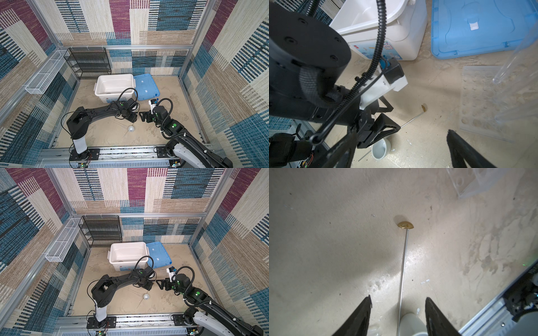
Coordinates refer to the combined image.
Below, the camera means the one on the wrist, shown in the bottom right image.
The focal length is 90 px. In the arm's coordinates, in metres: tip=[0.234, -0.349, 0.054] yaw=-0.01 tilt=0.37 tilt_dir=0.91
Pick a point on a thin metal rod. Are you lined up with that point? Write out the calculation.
Thin metal rod: pixel (403, 262)
Going straight down, the gripper lands at: (390, 282)
Error right in the picture ≈ 0.019 m
Error up in the picture ≈ 0.026 m
Picture right, in the arm's axes = (cos(yaw), sin(yaw)) = (cos(-0.01), sin(-0.01)) = (1.000, -0.010)
Picture up, in the arm's axes = (-sin(yaw), cos(yaw)) = (0.010, 1.000)
Move = error right × picture right + error up × picture up = 0.019 × (1.000, -0.010) + 0.026 × (0.010, 1.000) = (0.019, 0.026) m
Goal = tip + move = (0.234, -0.349) + (0.019, 0.026) = (0.253, -0.323) m
Length of the move = √(0.019² + 0.026²) = 0.032 m
Lined up (within 0.02 m)? 0.032 ≥ 0.02, so no
